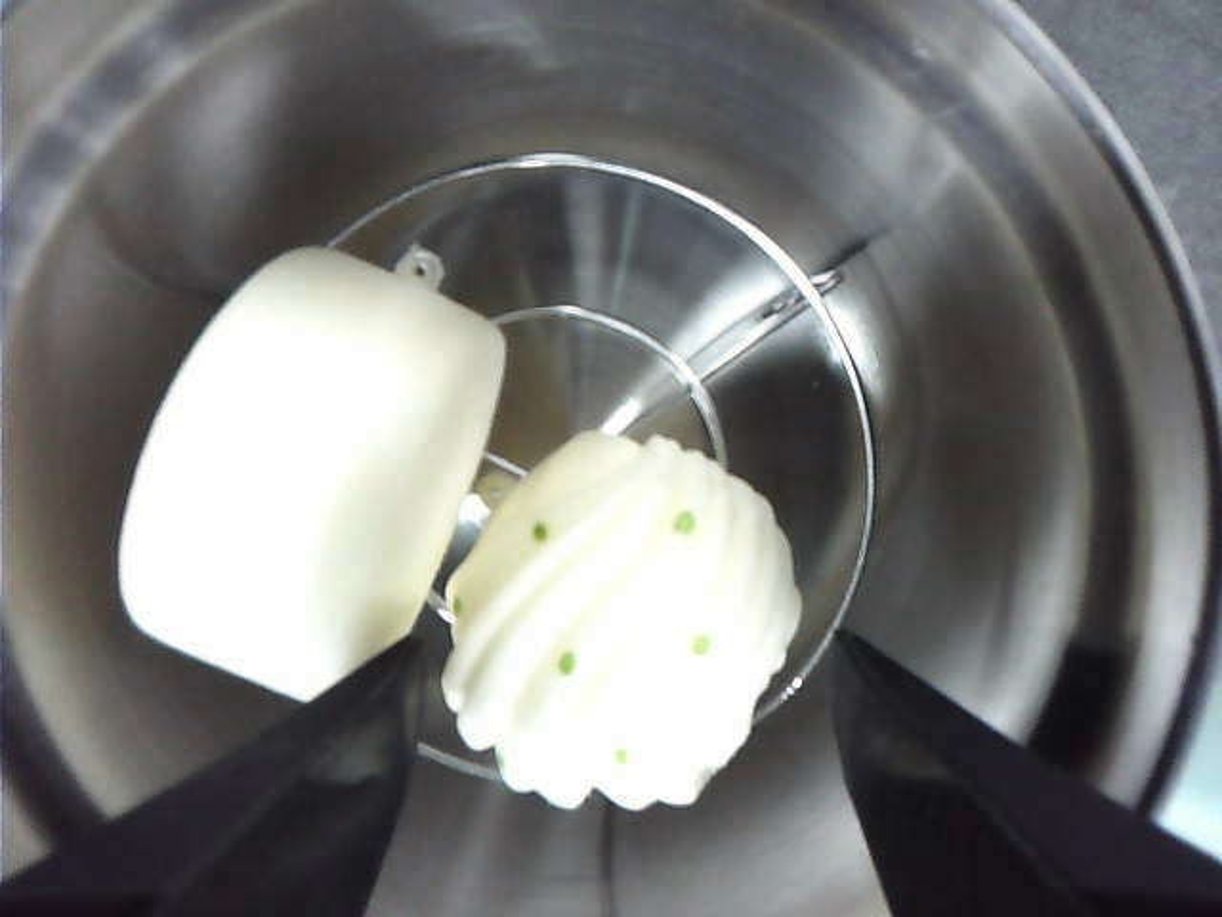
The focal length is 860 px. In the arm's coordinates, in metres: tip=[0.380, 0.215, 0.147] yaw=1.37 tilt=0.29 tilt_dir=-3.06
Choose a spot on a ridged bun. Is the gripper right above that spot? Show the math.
Ridged bun: pixel (619, 612)
Where the gripper would land: (633, 662)
Gap right in the image ~ -0.002 m
Gap up in the image ~ 0.010 m
Image right, in the arm's axes = (cos(yaw), sin(yaw)) = (cos(1.37), sin(1.37)) = (0.199, 0.980)
Image up, in the arm's axes = (-sin(yaw), cos(yaw)) = (-0.980, 0.199)
Move = gap right * image right + gap up * image up = -0.002 * (0.199, 0.980) + 0.010 * (-0.980, 0.199) = (-0.010, 0.000) m
Goal = tip + move = (0.380, 0.215) + (-0.010, 0.000) = (0.370, 0.215) m
Distance to move = sqrt((-0.010)**2 + 0.000**2) = 0.010 m
Lined up (within 0.02 m)? 0.010 < 0.02, so yes
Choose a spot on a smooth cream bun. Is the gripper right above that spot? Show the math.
Smooth cream bun: pixel (306, 467)
Where the gripper would land: (633, 662)
Gap right in the image ~ -0.039 m
Gap up in the image ~ 0.030 m
Image right, in the arm's axes = (cos(yaw), sin(yaw)) = (cos(1.37), sin(1.37)) = (0.199, 0.980)
Image up, in the arm's axes = (-sin(yaw), cos(yaw)) = (-0.980, 0.199)
Move = gap right * image right + gap up * image up = -0.039 * (0.199, 0.980) + 0.030 * (-0.980, 0.199) = (-0.037, -0.032) m
Goal = tip + move = (0.380, 0.215) + (-0.037, -0.032) = (0.343, 0.183) m
Distance to move = sqrt((-0.037)**2 + (-0.032)**2) = 0.049 m
Lined up (within 0.02 m)? 0.049 >= 0.02, so no
